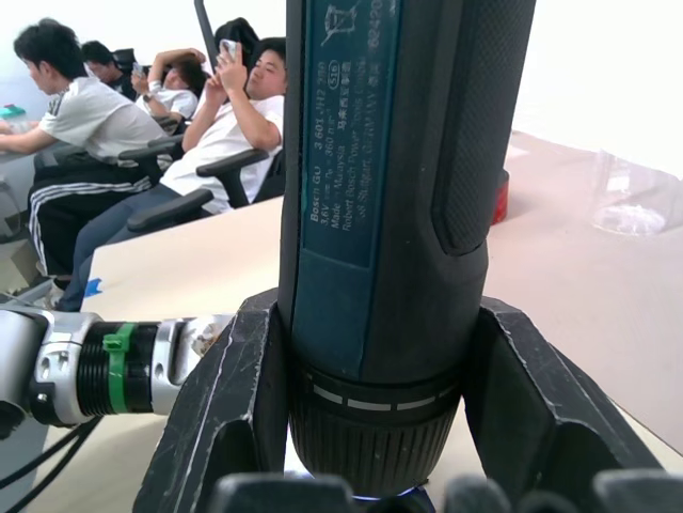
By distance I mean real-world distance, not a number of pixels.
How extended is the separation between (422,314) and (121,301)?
49.5 centimetres

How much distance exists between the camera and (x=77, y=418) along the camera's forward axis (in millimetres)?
254

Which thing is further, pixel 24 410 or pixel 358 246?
pixel 24 410

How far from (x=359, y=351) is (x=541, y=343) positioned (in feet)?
0.10

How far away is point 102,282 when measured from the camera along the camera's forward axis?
523mm

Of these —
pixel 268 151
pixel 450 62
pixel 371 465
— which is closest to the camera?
pixel 450 62

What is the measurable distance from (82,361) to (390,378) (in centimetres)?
25.2

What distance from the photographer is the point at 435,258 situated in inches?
2.45

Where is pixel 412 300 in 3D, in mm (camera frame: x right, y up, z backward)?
(10, -7, -64)

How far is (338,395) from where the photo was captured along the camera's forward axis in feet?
0.24

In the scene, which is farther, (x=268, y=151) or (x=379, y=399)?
(x=268, y=151)

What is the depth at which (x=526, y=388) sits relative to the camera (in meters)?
0.06

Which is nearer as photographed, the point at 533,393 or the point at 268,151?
the point at 533,393

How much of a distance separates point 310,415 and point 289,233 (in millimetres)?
37

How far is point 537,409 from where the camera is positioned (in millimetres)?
60

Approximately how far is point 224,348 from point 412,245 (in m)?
0.04

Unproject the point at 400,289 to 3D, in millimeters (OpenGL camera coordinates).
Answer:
(8, -6, -63)

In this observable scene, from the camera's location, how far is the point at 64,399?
245 millimetres

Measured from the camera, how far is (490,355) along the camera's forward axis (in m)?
0.07

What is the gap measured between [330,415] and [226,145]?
1456mm

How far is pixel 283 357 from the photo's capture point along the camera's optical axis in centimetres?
8.0

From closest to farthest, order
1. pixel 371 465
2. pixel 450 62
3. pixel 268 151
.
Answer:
pixel 450 62, pixel 371 465, pixel 268 151

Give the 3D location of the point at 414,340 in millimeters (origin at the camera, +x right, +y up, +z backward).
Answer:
(11, -14, -67)
